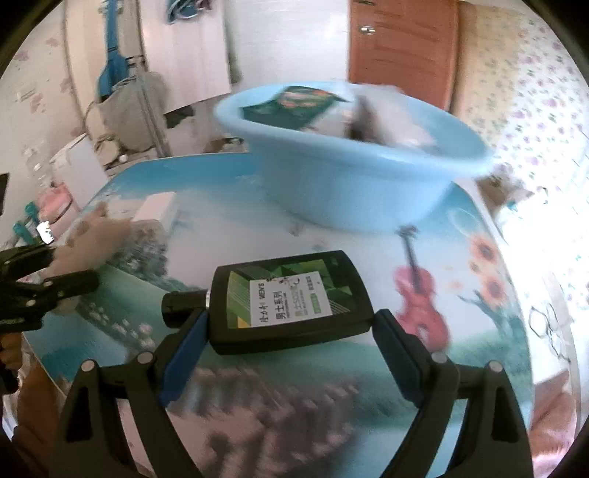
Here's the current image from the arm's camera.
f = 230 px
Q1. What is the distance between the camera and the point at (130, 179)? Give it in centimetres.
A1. 29.0 centimetres

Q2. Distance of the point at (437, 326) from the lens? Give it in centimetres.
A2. 12.9 centimetres

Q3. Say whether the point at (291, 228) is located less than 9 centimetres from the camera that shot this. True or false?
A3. False

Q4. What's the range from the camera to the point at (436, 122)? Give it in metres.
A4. 0.193 metres

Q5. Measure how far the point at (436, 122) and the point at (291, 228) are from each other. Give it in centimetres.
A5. 21.1 centimetres

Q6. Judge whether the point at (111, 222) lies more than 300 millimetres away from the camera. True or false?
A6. False

